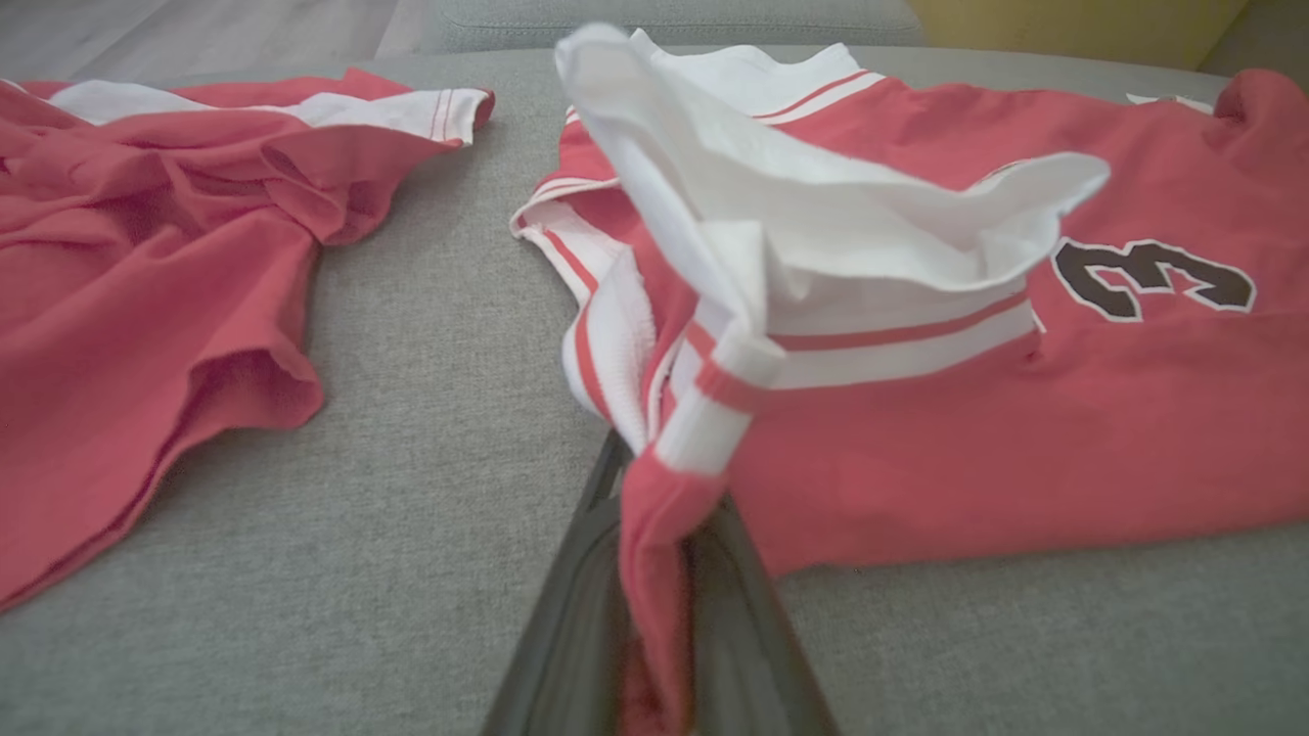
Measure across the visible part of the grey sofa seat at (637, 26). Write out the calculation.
Physical span ≈ 53.2 cm
Endpoints: (427, 26), (920, 26)
Span in pixels = 920 - 427 = 493 px
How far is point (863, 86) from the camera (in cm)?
24.3
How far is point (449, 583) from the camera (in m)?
0.116
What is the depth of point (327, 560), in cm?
11.7
